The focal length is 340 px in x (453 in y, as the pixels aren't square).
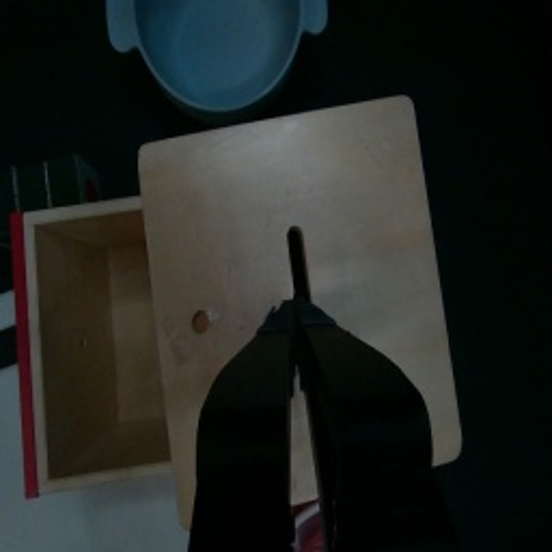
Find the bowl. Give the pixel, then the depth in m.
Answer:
(218, 44), 0.282 m

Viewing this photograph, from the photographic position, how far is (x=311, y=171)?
0.589 ft

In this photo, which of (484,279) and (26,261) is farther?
(484,279)

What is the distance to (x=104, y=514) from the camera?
0.264 metres

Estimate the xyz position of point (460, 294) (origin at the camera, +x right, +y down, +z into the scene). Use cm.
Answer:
(15.9, 1.3, 29.3)

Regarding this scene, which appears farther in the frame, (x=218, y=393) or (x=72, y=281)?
(x=72, y=281)

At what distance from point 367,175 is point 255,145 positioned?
61mm

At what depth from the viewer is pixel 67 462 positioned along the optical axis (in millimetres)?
192

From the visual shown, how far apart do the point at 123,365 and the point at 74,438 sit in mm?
67

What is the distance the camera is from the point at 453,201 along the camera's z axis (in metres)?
0.298

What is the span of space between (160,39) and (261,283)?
19.0 cm

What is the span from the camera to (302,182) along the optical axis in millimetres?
179

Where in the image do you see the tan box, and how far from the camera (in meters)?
[281, 270], 0.175 meters

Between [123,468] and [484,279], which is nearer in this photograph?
[123,468]

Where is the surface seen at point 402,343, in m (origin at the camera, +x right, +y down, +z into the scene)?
(0.065, 0.027, 0.177)

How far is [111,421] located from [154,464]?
9.1cm

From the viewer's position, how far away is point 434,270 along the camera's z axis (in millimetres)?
180

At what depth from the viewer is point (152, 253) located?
172 mm

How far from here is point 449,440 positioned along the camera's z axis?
0.176 m
